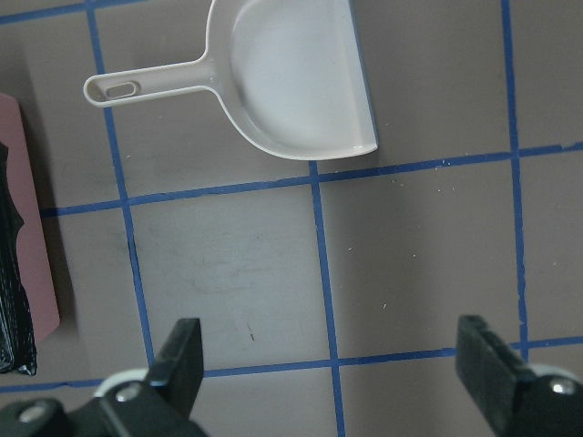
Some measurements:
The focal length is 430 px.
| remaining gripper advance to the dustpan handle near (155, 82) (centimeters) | 31 |
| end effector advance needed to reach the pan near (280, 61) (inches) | 15 |
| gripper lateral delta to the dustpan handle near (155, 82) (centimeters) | 17 to the left |
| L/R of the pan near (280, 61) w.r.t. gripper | left |
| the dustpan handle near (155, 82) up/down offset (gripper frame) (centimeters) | 12 up |
